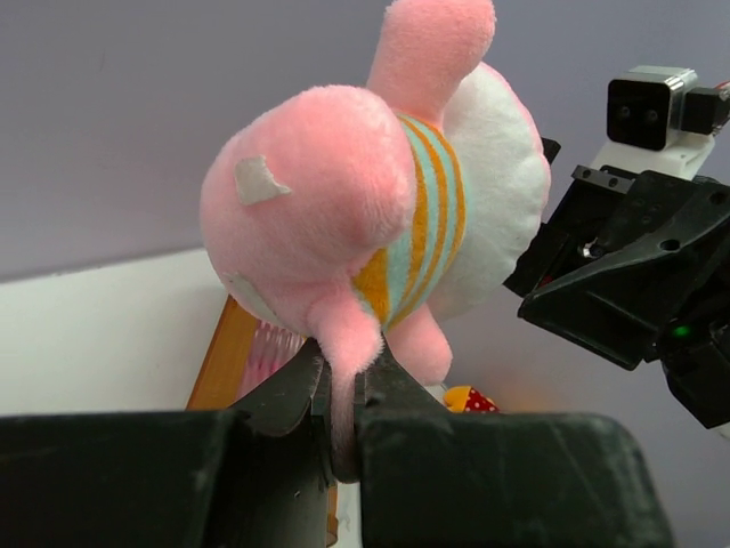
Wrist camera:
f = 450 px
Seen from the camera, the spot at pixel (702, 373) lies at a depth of 0.296 meters.
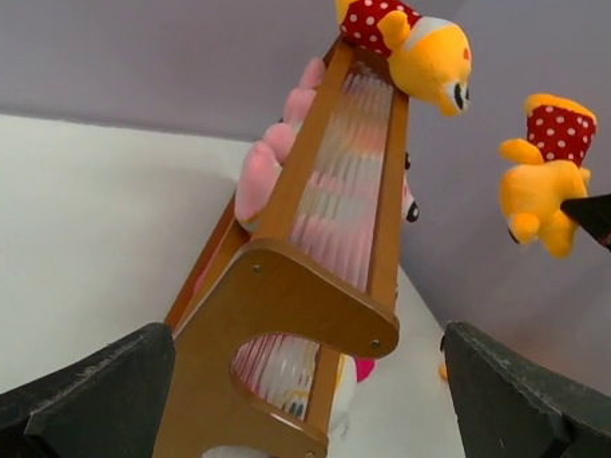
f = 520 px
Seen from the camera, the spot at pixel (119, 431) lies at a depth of 0.110 meters.
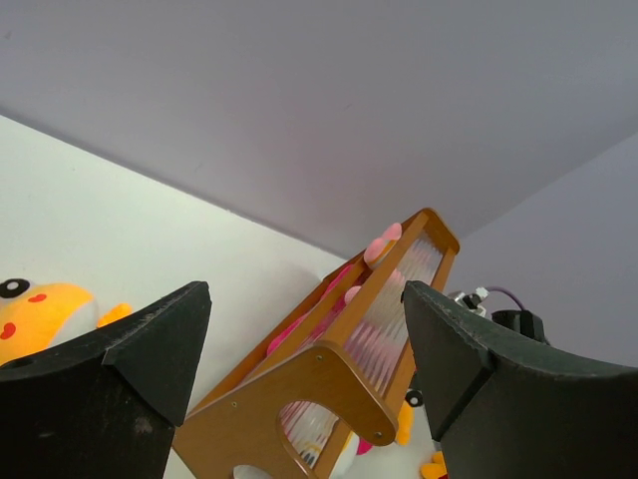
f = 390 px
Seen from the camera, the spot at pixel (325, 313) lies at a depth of 0.587 meters.
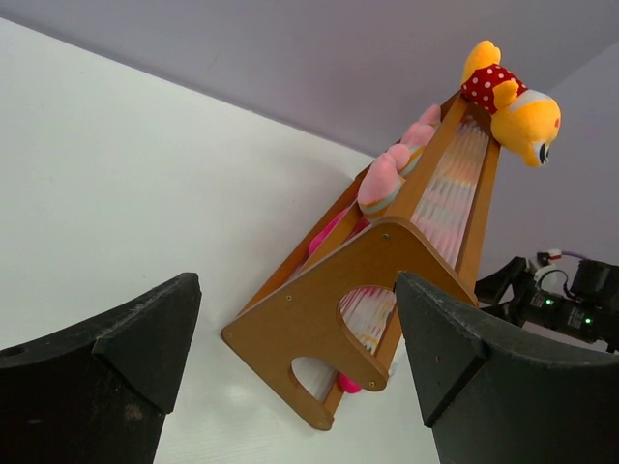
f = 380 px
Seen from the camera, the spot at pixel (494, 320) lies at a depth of 0.092 meters.
